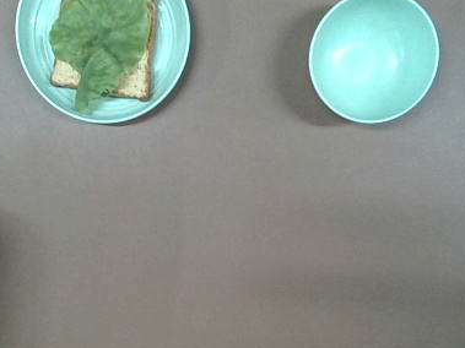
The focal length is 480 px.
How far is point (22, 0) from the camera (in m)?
0.53
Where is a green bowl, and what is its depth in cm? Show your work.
Location: (374, 44)
Endpoints: (309, 56), (438, 56)
Span in the image = 438 - 309 = 129 px
Physical span ~ 13.5 cm
Distance from the camera = focal length * physical span / span in the image = 480 * 13.5 / 129 = 50.2 cm
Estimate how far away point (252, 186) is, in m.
0.58
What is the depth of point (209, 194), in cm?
58.6
